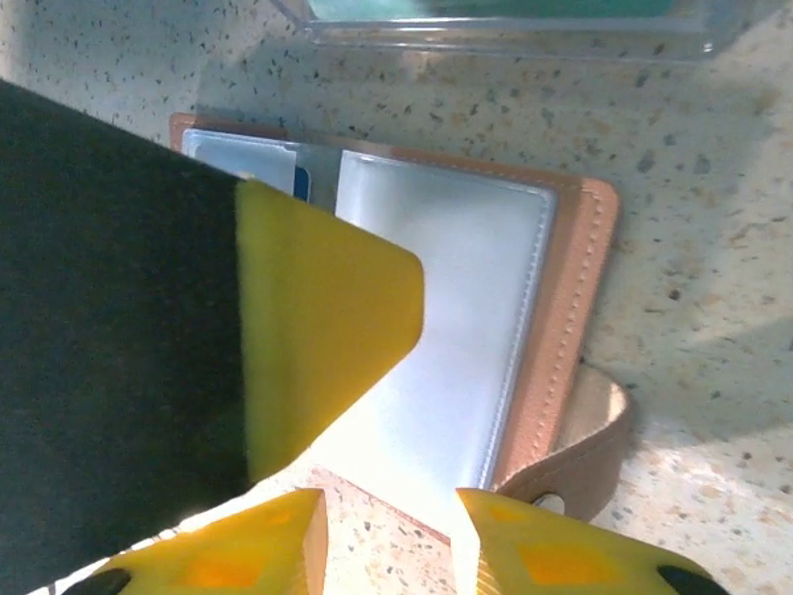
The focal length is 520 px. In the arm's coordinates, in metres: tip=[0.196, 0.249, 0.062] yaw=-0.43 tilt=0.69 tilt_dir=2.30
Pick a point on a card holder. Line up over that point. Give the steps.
Card holder: pixel (551, 435)
Spot straight below the gripper: (498, 431)
Offset right in the picture ≈ 0.013 m
Offset up in the picture ≈ 0.001 m
Picture right, in the arm's axes = (cos(yaw), sin(yaw)) = (cos(-0.43), sin(-0.43)) = (0.909, -0.417)
Picture up, in the arm's axes = (-sin(yaw), cos(yaw)) = (0.417, 0.909)
Move = offset right × picture right + offset up × picture up = 0.013 × (0.909, -0.417) + 0.001 × (0.417, 0.909) = (0.012, -0.005) m
New position = tip + move = (0.196, 0.249) + (0.012, -0.005) = (0.208, 0.244) m
Length of the move = √(0.012² + (-0.005)²) = 0.013 m
Lined up before the move (within 0.02 m)? 0.013 < 0.02, so yes
